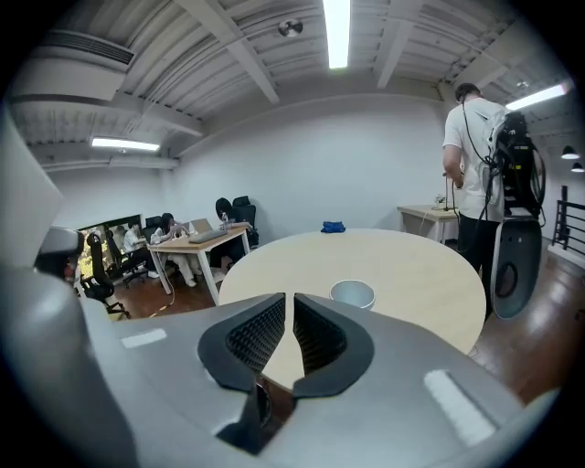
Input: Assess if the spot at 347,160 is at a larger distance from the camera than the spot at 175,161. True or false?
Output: false
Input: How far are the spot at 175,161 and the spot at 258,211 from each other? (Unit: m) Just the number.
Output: 2.43
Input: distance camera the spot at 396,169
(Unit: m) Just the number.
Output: 1.50
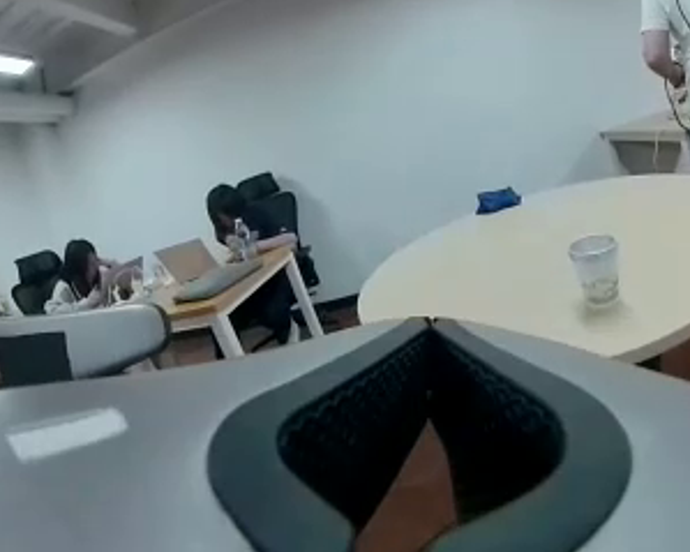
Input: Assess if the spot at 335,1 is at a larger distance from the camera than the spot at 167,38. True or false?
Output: false
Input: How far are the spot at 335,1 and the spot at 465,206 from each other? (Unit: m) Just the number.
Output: 1.63
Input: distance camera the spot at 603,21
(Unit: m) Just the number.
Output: 1.39
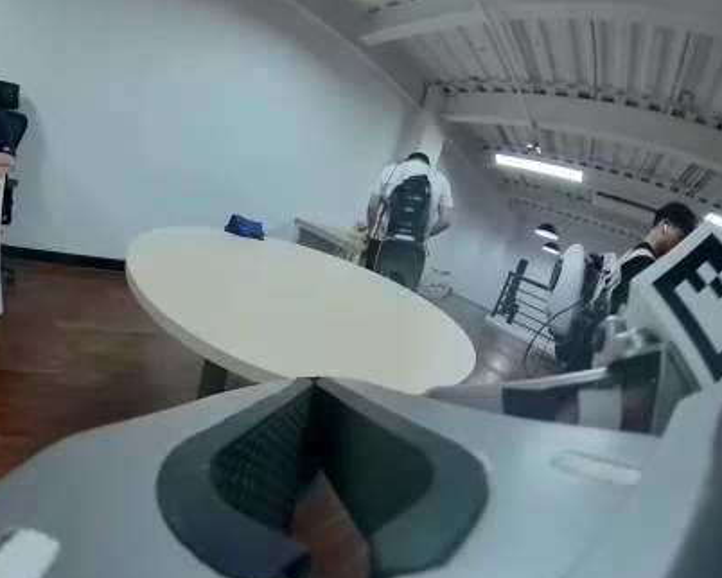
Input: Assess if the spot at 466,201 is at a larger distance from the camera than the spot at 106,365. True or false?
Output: true
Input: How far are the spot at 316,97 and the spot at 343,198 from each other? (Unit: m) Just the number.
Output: 0.98
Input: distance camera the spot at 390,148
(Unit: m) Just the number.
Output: 2.69
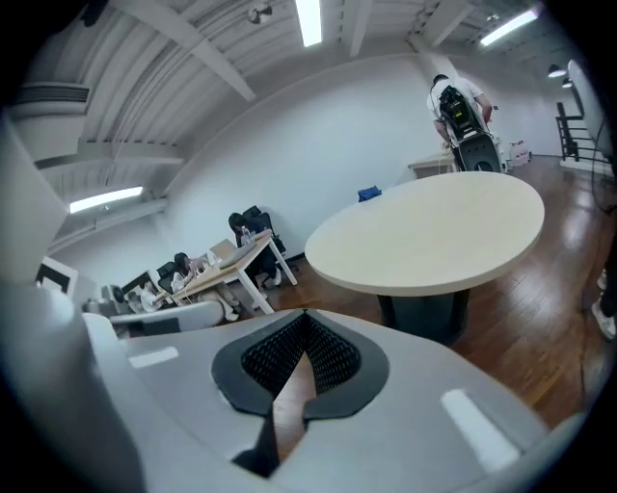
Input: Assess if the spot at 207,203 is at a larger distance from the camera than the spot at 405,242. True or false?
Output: true
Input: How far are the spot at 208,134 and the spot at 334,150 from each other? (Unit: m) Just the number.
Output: 1.92
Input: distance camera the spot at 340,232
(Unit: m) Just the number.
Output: 0.57
